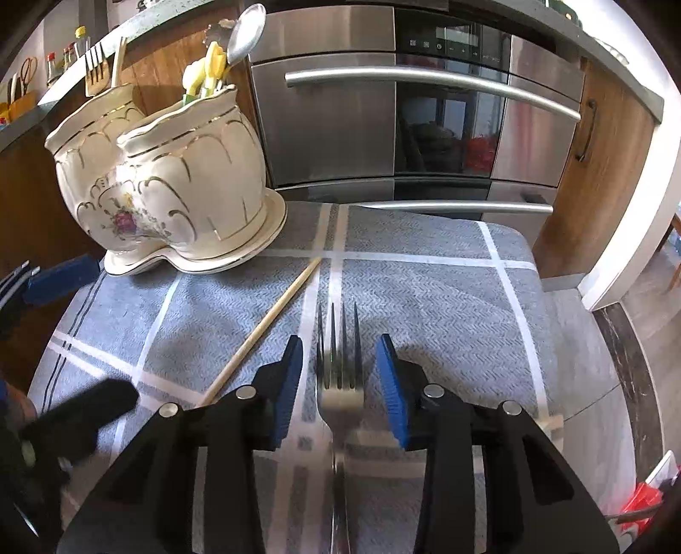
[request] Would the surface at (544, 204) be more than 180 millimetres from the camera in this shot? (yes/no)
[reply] yes
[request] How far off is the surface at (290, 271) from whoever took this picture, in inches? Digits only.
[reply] 6.9
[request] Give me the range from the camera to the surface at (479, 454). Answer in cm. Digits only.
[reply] 9.0
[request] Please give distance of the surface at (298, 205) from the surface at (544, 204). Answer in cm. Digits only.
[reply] 48.8
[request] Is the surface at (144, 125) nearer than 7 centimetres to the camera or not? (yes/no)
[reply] no
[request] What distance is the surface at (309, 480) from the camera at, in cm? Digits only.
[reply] 9.2
